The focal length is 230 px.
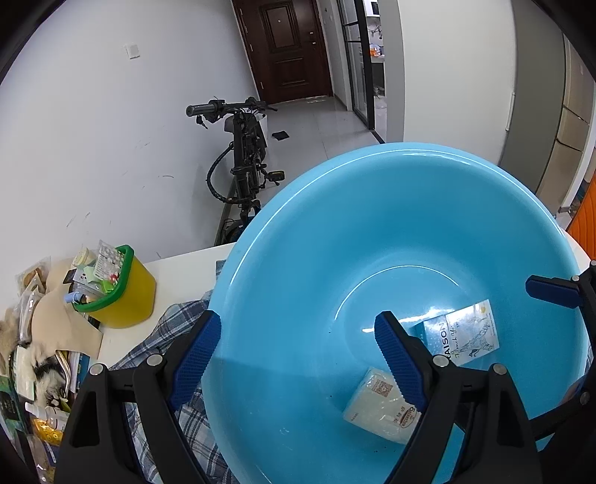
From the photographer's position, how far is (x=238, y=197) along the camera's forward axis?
909mm

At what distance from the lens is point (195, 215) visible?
1.137 metres

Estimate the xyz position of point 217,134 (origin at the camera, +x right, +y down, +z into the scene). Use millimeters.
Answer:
(-617, -897, 1511)

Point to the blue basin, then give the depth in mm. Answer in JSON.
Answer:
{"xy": [298, 261], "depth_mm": 166}

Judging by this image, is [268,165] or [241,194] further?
[268,165]

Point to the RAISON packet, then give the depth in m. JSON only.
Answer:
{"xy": [466, 335], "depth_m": 0.166}

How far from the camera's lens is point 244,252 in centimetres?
13.6

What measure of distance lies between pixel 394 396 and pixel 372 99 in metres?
2.471

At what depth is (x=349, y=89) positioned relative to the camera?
7.747ft

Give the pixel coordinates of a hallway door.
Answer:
[287, 48]

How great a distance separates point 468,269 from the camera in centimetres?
19.8

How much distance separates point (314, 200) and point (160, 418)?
14.8 cm

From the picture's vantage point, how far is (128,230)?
2.100 ft

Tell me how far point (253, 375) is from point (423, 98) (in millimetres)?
1482

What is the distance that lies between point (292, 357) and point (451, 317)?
15.4 cm

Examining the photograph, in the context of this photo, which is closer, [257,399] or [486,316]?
[257,399]

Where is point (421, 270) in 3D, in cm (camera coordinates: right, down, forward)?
(13.2, 2.0, 22.0)

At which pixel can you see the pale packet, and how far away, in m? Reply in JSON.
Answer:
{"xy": [380, 406], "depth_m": 0.153}

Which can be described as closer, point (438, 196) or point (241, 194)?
point (438, 196)

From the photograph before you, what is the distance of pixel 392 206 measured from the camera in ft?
0.607

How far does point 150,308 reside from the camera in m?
0.292
